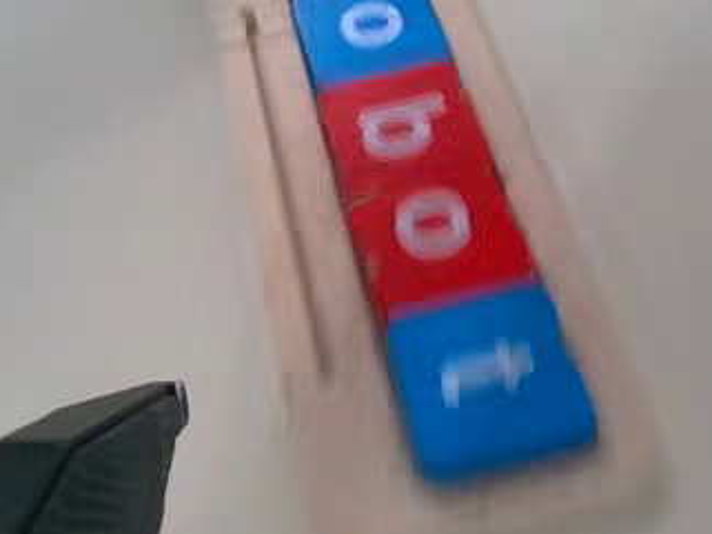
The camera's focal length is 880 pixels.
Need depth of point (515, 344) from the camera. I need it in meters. Approximately 0.158 m.
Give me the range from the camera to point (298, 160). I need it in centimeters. Approximately 19.6 cm.
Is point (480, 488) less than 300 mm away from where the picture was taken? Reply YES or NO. YES.
